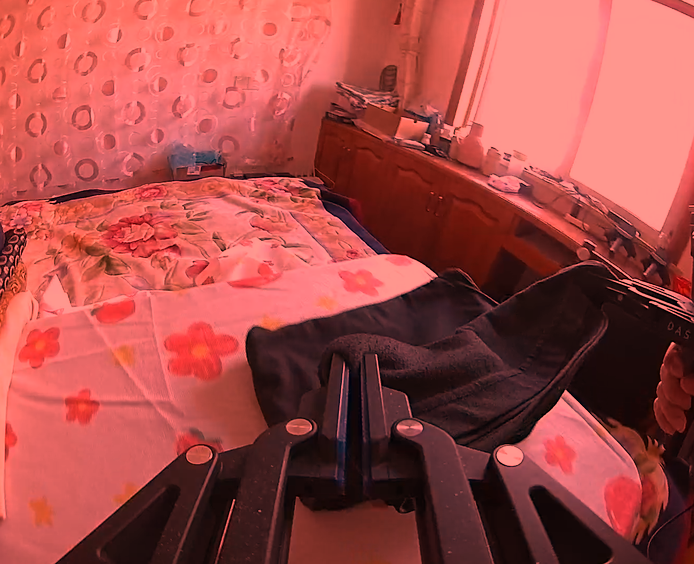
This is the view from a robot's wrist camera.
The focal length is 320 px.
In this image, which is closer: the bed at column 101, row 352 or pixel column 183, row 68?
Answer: The bed at column 101, row 352.
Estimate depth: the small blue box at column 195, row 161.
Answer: ~158.6 cm.
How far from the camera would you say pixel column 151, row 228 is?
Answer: ~84.0 cm.
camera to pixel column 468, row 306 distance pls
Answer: ~32.6 cm.
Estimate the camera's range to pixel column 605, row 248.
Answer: ~100.3 cm.
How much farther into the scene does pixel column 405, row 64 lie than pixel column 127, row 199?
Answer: ~73.4 cm.
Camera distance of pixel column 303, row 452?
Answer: ~7.2 cm.
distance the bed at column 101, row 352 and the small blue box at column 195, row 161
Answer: ~167.6 cm.
